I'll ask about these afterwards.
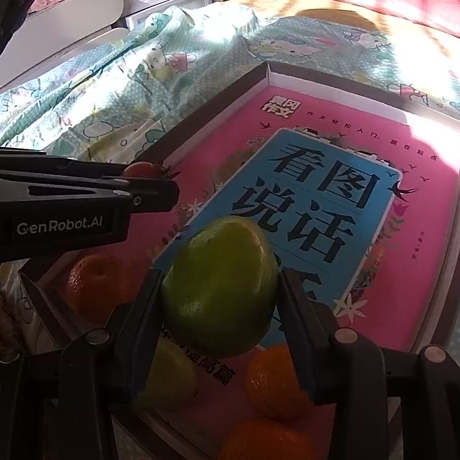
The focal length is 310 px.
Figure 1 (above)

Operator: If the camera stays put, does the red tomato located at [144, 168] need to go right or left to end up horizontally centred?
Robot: right
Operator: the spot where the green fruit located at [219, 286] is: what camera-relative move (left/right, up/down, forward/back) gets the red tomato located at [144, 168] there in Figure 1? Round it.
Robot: right by 5 cm, down by 4 cm, back by 9 cm
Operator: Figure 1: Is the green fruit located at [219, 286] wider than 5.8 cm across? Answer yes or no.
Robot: no
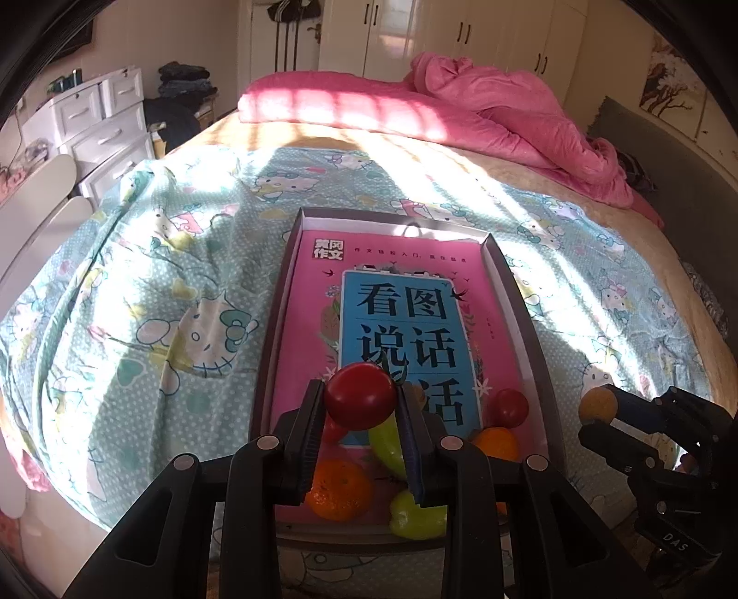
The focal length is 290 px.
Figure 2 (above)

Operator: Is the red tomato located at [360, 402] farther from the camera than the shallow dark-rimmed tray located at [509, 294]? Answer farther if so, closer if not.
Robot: closer
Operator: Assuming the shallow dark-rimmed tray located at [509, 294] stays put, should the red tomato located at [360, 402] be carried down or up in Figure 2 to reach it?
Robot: up
